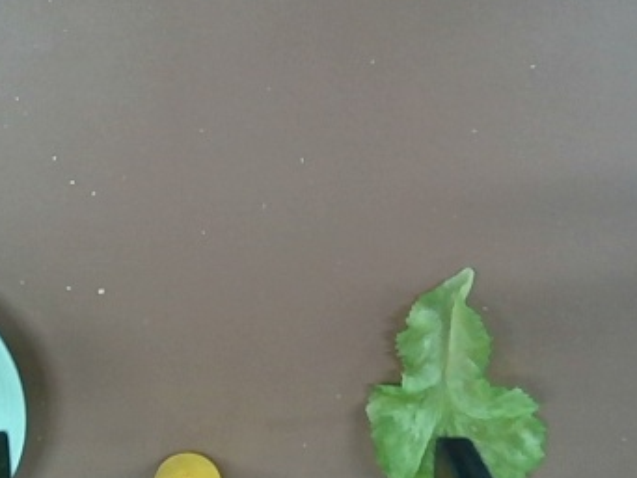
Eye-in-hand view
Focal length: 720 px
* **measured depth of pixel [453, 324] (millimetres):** 484
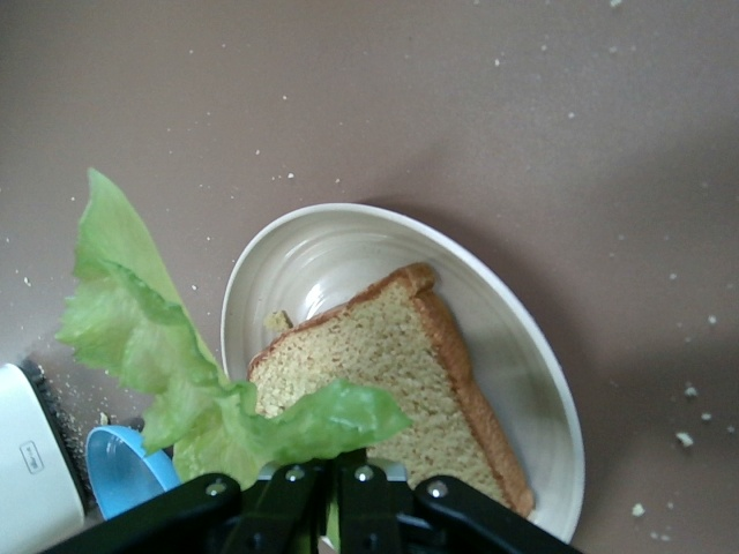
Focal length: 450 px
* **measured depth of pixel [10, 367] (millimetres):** 563
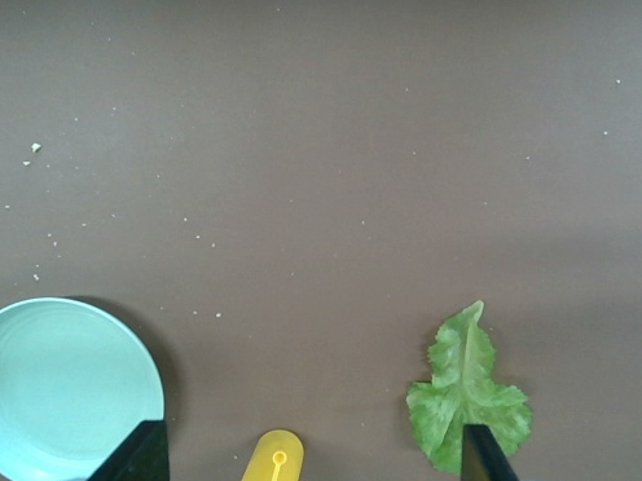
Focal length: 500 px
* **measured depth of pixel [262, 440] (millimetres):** 486
